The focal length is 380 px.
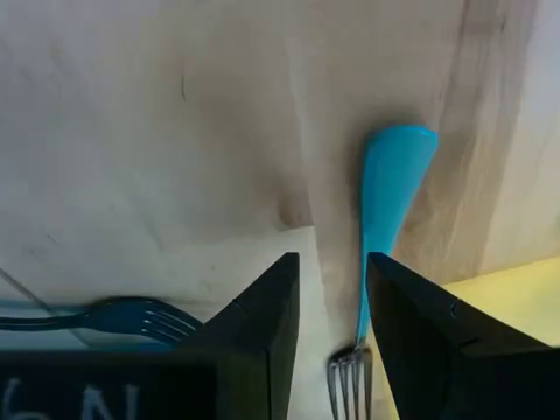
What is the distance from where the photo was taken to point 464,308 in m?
0.07

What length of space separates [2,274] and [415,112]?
122 millimetres

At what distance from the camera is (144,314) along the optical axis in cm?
12.9

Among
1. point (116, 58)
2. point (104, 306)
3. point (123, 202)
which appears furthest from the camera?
point (104, 306)

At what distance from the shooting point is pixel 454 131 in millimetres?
97

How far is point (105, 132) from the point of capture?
3.41 inches

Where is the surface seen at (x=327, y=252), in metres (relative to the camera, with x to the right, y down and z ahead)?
(0.016, 0.014, 0.125)

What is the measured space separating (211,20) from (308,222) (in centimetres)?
6.1

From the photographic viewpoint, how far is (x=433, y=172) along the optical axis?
106mm

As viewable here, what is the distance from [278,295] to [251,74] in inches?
1.83

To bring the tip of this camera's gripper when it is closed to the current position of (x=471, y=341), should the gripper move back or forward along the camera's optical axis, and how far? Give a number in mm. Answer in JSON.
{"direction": "back", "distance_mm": 48}

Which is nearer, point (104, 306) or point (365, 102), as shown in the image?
point (365, 102)

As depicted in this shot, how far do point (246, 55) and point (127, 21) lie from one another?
0.88 inches

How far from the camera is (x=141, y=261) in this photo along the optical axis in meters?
0.12

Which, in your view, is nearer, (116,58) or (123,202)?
(116,58)

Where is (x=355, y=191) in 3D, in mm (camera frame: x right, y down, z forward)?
(22, -5, 108)

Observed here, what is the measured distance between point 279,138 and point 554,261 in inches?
4.99

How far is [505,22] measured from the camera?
0.258ft

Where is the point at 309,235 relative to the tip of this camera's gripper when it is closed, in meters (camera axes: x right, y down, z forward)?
(-0.009, -0.011, 0.010)

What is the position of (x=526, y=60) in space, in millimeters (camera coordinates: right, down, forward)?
(58, -35, 85)

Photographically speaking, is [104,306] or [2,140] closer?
[2,140]

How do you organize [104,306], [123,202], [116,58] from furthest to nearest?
[104,306]
[123,202]
[116,58]

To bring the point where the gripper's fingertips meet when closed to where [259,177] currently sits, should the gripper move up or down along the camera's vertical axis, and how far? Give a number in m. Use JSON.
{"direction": "up", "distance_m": 0.027}

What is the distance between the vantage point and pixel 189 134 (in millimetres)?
89

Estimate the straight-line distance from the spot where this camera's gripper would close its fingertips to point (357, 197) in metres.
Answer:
0.02

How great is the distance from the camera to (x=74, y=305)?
12.8cm

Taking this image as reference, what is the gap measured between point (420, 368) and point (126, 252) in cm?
8.5
